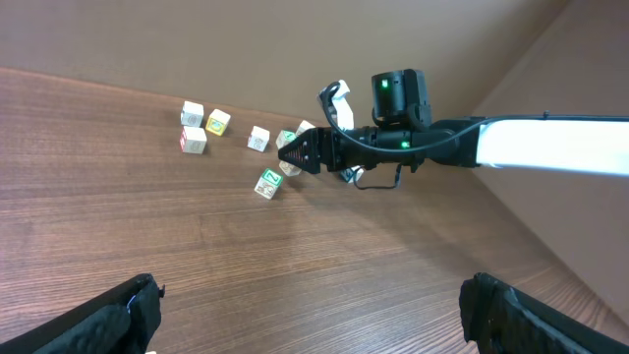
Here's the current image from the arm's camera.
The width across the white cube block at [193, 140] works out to 3.7 cm.
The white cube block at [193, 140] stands 2.9 cm high.
